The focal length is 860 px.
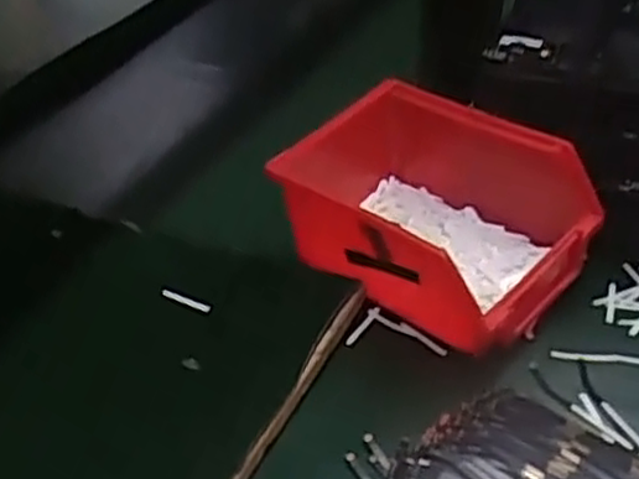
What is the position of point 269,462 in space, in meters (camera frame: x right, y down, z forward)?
(-0.022, 0.097, 0.375)

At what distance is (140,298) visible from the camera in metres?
0.447

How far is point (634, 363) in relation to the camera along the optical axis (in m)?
0.430

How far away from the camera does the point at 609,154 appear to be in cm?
45.6

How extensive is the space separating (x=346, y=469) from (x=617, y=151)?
21.7cm

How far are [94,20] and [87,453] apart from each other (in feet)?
3.467

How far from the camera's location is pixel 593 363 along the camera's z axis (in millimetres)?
431

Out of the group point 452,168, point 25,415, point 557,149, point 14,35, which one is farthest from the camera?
point 14,35

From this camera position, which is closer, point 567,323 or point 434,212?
point 567,323

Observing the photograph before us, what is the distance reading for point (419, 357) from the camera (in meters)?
0.443

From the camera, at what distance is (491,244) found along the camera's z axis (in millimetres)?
476

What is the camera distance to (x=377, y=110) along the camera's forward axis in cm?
50.1

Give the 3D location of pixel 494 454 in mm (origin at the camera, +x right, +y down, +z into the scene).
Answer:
(74, 92, 372)

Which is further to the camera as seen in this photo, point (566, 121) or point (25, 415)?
point (566, 121)

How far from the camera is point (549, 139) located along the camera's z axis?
1.452 feet

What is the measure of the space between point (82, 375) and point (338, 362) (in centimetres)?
12.4

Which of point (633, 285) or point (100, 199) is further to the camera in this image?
point (100, 199)

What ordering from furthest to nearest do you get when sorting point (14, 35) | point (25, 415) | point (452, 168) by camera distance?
point (14, 35) > point (452, 168) > point (25, 415)

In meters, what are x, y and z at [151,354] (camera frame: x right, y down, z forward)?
(-0.081, 0.056, 0.414)

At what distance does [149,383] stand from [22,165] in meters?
0.533

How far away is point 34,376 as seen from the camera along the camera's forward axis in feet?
1.272

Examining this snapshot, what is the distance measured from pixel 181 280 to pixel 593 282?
229mm

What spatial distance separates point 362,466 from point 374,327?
0.312 ft
